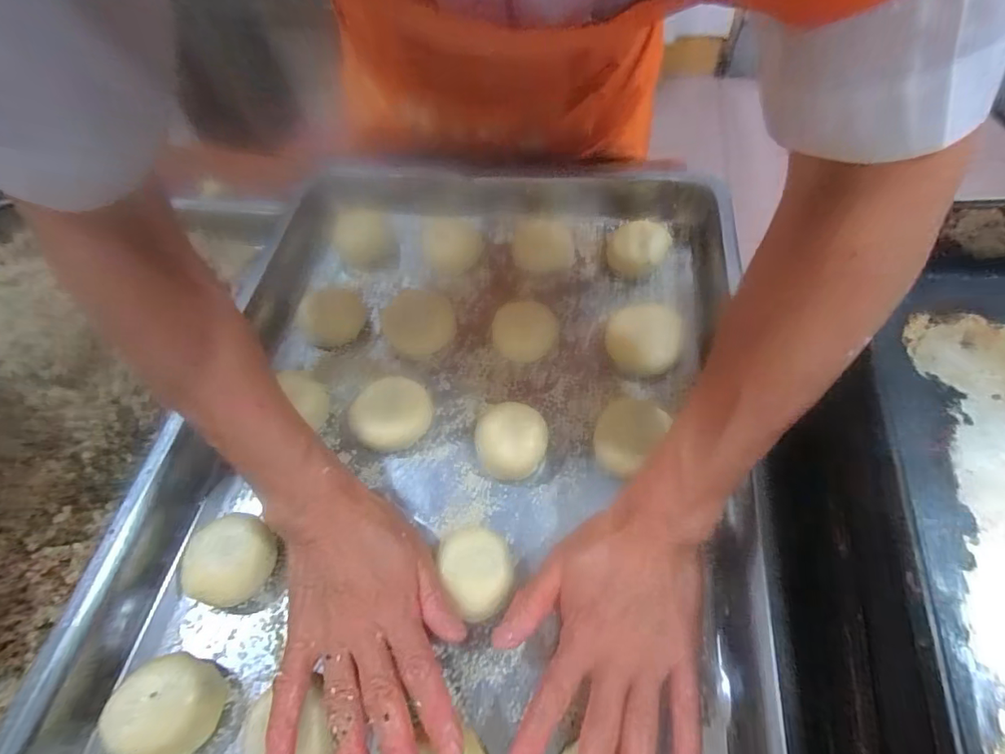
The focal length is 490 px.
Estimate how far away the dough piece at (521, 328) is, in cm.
39.3
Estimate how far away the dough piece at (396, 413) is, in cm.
36.8
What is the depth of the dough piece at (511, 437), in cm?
35.3
